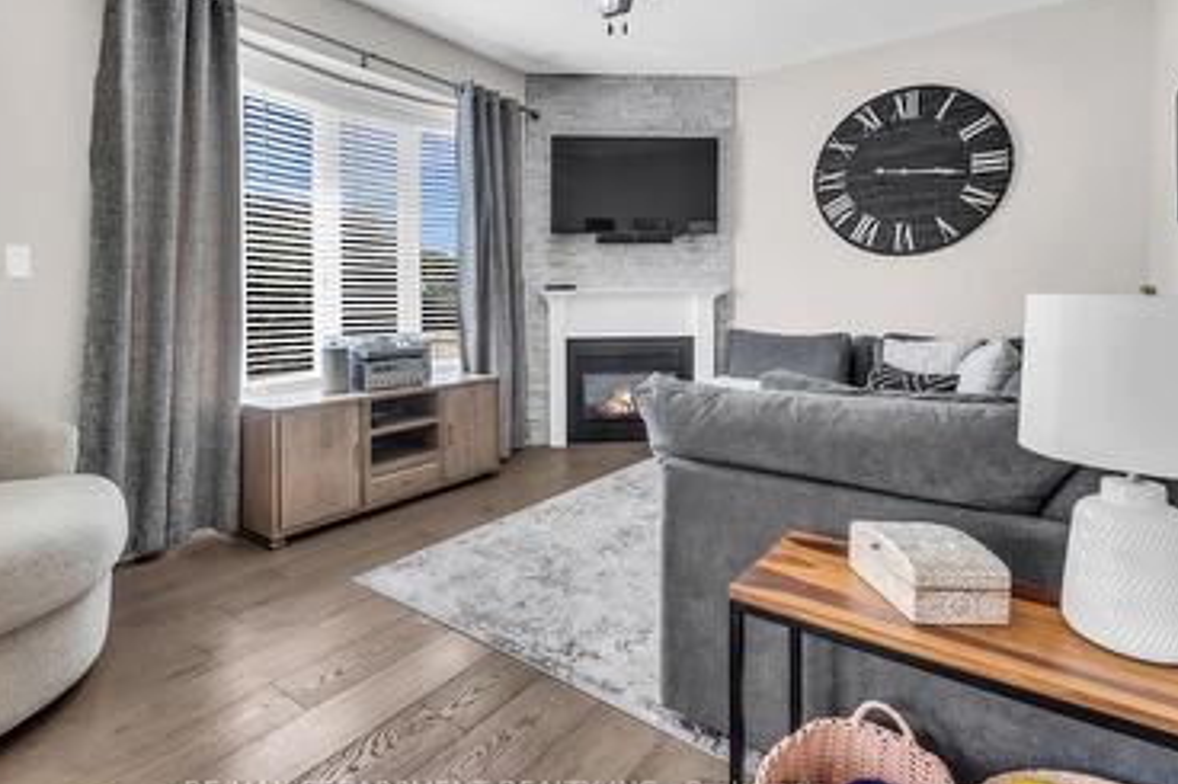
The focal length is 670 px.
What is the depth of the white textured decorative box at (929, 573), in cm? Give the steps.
Endpoints: (849, 566), (1010, 570)
Physical size: about 24.9 cm
Apparent size = sqrt((1010 - 849)^2 + (570 - 566)^2) = 161 px
Distance from the camera = focal length * physical size / apparent size = 670 * 24.9 / 161 = 103.6 cm
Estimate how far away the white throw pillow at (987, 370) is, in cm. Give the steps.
Endpoints: (957, 367), (1018, 367)
Physical size: about 28.7 cm
Apparent size = 1018 - 957 = 61 px
Distance from the camera = focal length * physical size / apparent size = 670 * 28.7 / 61 = 315.2 cm
